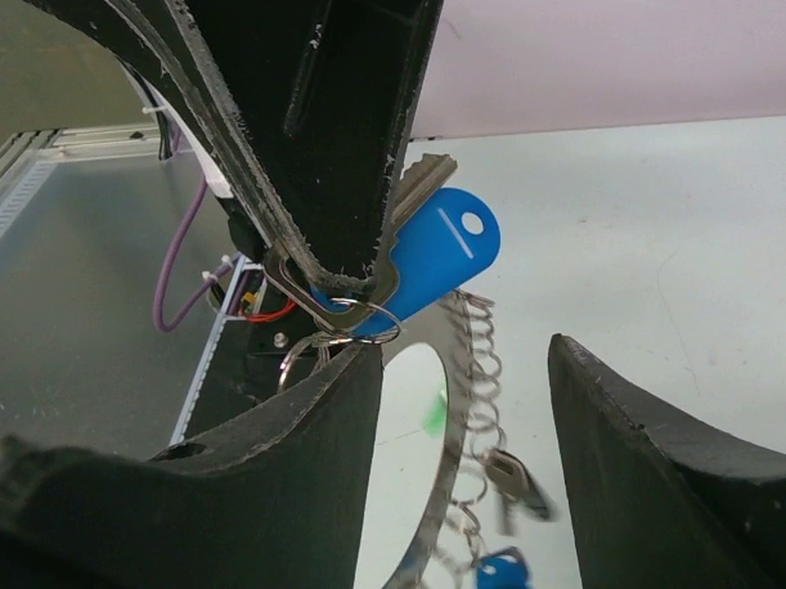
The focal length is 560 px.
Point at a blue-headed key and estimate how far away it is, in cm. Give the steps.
Location: (444, 248)
Opposite edges: (357, 334), (486, 205)
Apparent size = sqrt((486 - 357)**2 + (334 - 205)**2) = 182 px
True size ~ 4.2 cm
Distance from the camera = focal length * true size / apparent size = 560 * 4.2 / 182 = 12.9 cm
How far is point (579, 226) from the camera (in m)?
0.616
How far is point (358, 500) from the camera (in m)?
0.116
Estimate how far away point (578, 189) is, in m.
0.654
